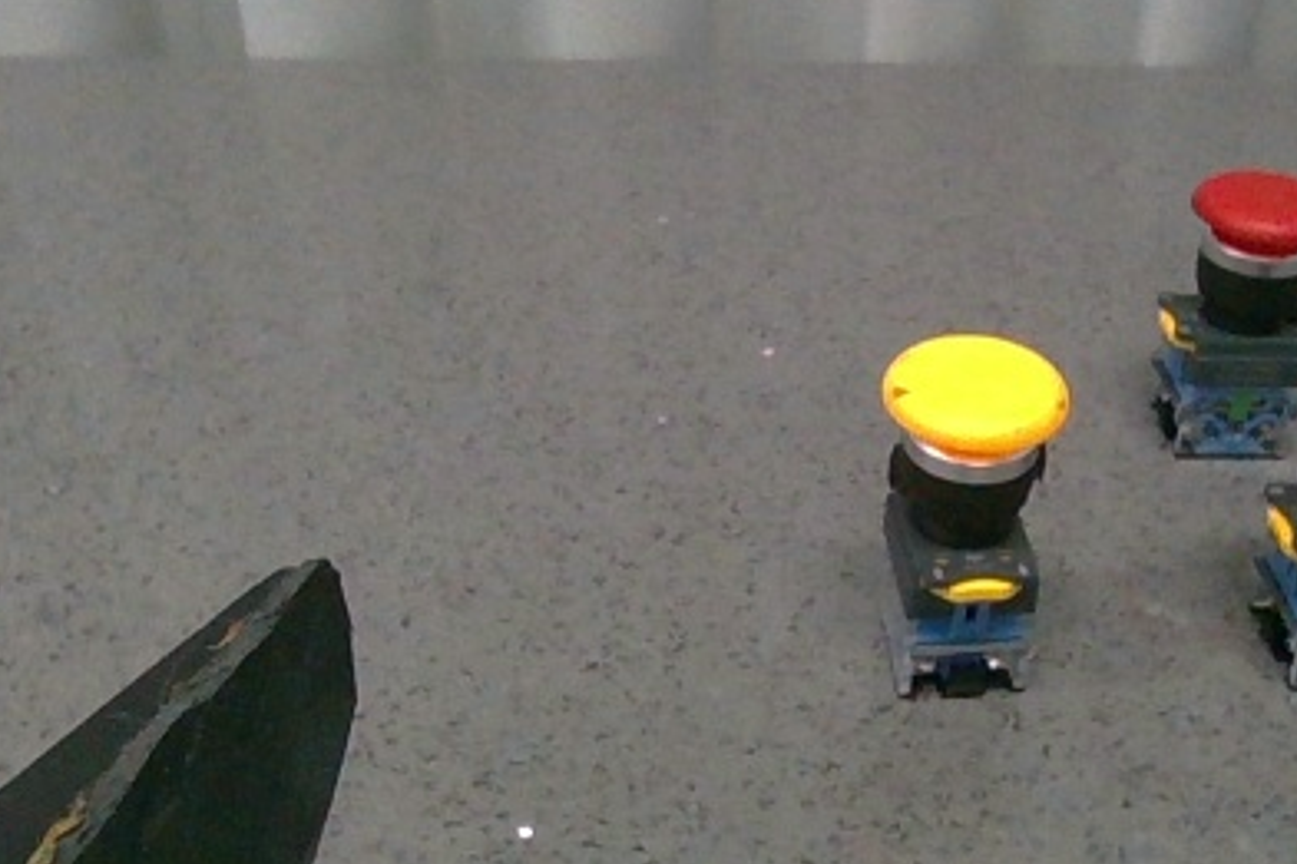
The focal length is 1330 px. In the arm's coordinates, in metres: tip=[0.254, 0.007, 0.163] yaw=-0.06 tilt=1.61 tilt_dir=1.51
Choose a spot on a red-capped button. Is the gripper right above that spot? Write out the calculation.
Red-capped button: at (1265, 213)
Spot straight below the gripper: below the image
Offset right in the image: about 0.131 m
Offset up in the image: about 0.239 m
Image right, in the arm's axes = (cos(yaw), sin(yaw)) = (cos(-0.06), sin(-0.06)) = (0.998, -0.060)
Image up, in the arm's axes = (-sin(yaw), cos(yaw)) = (0.060, 0.998)
Move = offset right * image right + offset up * image up = 0.131 * (0.998, -0.060) + 0.239 * (0.060, 0.998) = (0.145, 0.231) m
Target = tip + move = (0.254, 0.007) + (0.145, 0.231) = (0.399, 0.238) m
Distance to move = sqrt(0.145^2 + 0.231^2) = 0.273 m
Lined up (within 0.02 m)? 0.273 >= 0.02, so no
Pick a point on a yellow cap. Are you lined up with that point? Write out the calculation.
Yellow cap: at (971, 395)
Spot straight below the gripper: below the image
Offset right in the image: about 0.039 m
Offset up in the image: about 0.152 m
Image right, in the arm's axes = (cos(yaw), sin(yaw)) = (cos(-0.06), sin(-0.06)) = (0.998, -0.060)
Image up, in the arm's axes = (-sin(yaw), cos(yaw)) = (0.060, 0.998)
Move = offset right * image right + offset up * image up = 0.039 * (0.998, -0.060) + 0.152 * (0.060, 0.998) = (0.048, 0.149) m
Target = tip + move = (0.254, 0.007) + (0.048, 0.149) = (0.302, 0.156) m
Distance to move = sqrt(0.048^2 + 0.149^2) = 0.157 m
Lined up (within 0.02 m)? 0.157 >= 0.02, so no
